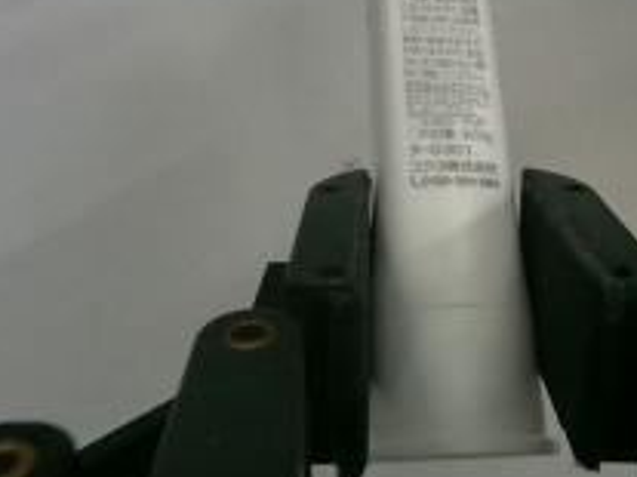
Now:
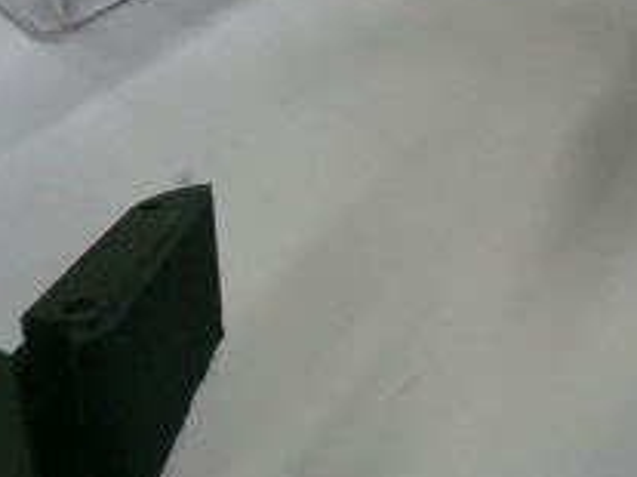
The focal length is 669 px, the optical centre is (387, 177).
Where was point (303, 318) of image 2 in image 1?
hidden
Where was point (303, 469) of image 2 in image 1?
hidden
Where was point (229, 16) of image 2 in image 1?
out of view
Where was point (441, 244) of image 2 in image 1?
hidden
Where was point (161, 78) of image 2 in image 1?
out of view
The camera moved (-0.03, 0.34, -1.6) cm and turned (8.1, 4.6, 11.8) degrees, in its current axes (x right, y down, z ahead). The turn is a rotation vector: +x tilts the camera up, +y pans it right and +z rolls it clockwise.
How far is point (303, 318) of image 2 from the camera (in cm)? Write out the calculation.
In image 1: hidden, so can't triangulate
Depth by eye ~ 19.0 cm
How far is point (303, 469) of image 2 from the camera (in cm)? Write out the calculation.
In image 1: hidden, so can't triangulate
Depth by eye ~ 16.7 cm
